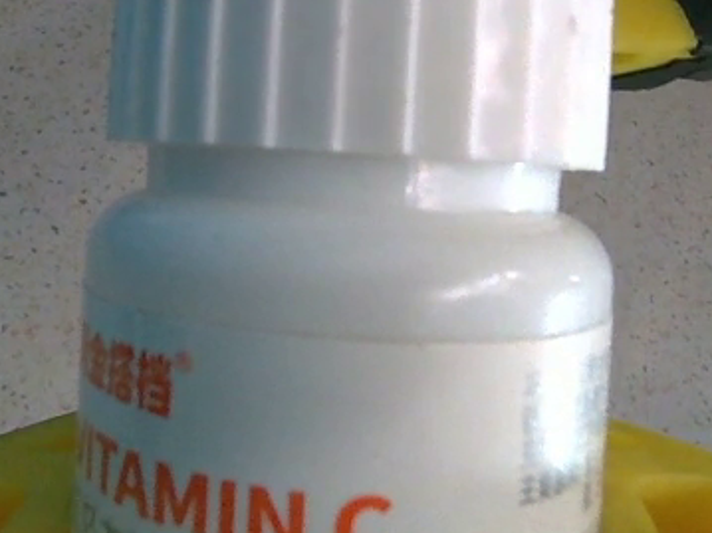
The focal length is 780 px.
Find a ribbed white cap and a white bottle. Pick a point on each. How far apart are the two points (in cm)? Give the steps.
Ribbed white cap: pixel (330, 32), depth ≈ 4.6 cm
White bottle: pixel (346, 361), depth ≈ 4.5 cm
Offset across the image ≈ 1.9 cm
Depth offset = 4.6 − 4.5 = 0.1 cm
Straight-line distance = √(offset across the image² + depth offset²) = √(1.9² + 0.1²) = 1.9 cm
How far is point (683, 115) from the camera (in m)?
0.523
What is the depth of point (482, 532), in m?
0.046
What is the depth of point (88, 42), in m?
0.441
